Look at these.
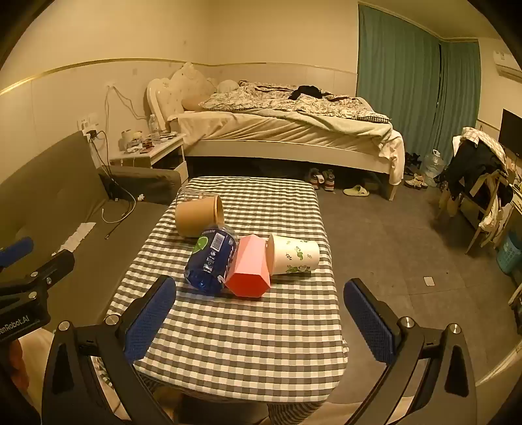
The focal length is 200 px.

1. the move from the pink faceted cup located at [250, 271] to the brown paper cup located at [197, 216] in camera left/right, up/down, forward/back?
10.4 cm to the left / 8.1 cm up / 8.7 cm forward
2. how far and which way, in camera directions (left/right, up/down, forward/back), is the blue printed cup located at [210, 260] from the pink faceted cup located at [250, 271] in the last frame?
6.0 cm to the left / 1.3 cm up / 1.2 cm forward
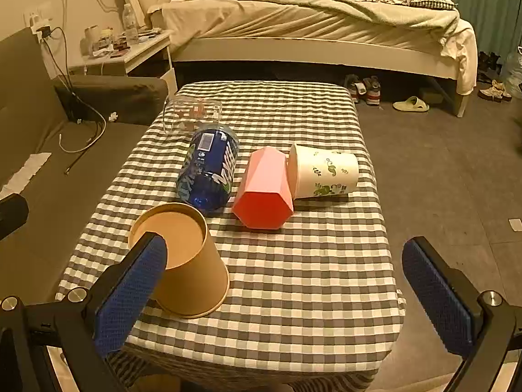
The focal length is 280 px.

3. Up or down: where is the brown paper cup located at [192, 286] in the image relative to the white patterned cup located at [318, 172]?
down
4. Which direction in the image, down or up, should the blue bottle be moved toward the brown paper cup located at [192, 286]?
down
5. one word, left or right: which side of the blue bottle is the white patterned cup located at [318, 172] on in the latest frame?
right
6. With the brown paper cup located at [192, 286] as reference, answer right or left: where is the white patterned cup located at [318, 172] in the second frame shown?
right
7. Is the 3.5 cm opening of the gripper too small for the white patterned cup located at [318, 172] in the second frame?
yes
